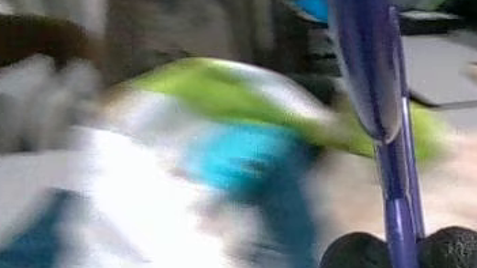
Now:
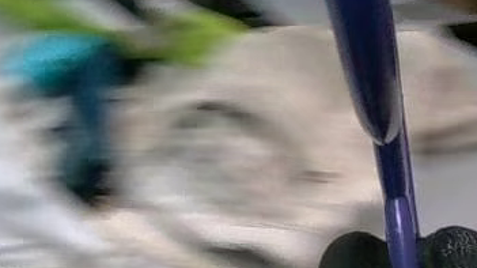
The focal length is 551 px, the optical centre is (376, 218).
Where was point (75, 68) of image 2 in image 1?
[266, 169]
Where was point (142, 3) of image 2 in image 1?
[323, 85]
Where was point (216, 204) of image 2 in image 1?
out of view
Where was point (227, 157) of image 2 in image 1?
out of view
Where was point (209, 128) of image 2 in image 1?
hidden
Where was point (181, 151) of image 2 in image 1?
out of view
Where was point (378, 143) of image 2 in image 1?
on the gripper
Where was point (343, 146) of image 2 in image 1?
out of view
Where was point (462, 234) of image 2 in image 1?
on the gripper
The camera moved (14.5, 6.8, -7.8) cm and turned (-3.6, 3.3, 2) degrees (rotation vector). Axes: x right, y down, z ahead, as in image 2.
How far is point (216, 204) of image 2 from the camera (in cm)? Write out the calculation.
Same point in image 1: out of view, so can't triangulate
Depth ≈ 37.2 cm
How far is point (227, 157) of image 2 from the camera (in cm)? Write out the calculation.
Same point in image 1: out of view, so can't triangulate
Depth ≈ 38.2 cm
